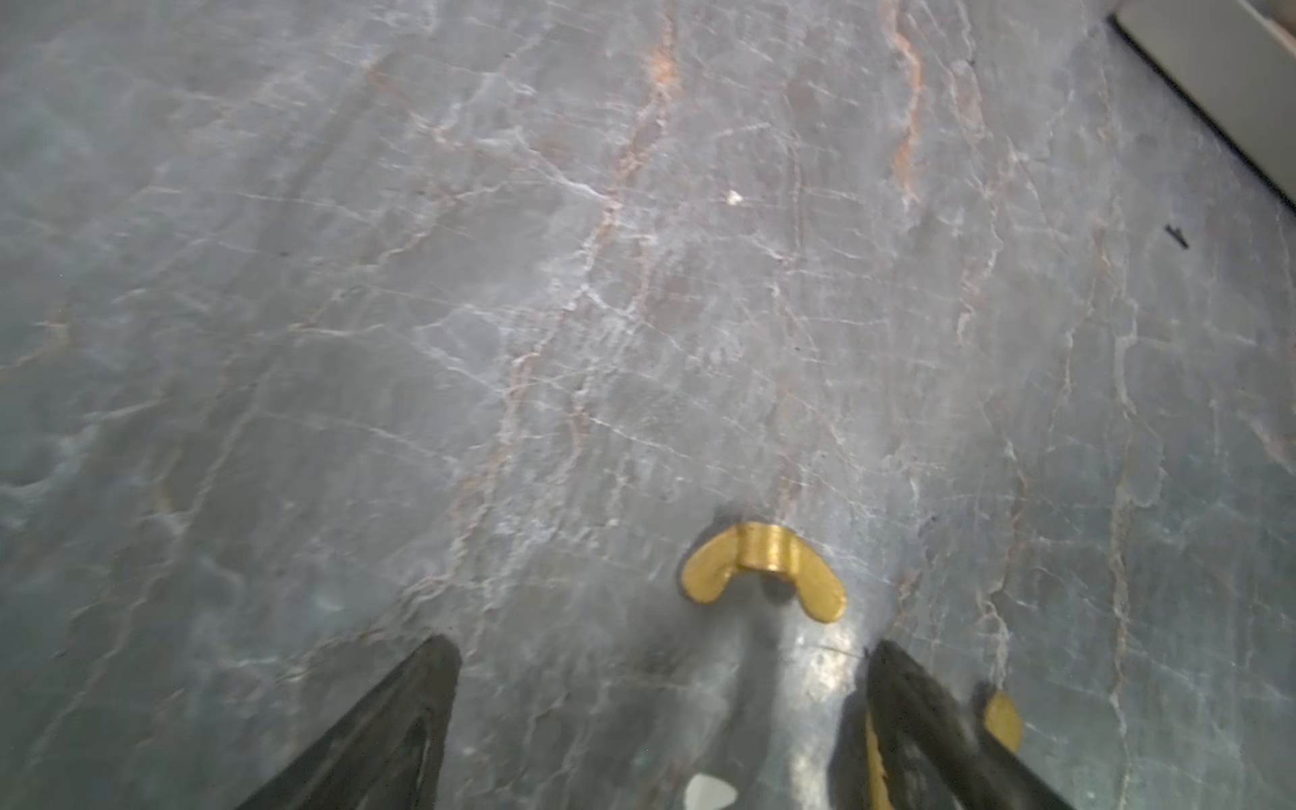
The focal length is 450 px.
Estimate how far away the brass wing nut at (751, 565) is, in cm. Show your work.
True size ≈ 3.7 cm
Opposite edges: (691, 556), (840, 580)
Size in pixels = √((840 - 691)² + (580 - 556)²) = 151 px
Depth = focal length · true size / size in pixels = 450 · 3.7 / 151 = 11.0 cm
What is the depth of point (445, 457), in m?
0.116
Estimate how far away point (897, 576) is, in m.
0.126
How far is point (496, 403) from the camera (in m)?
0.122
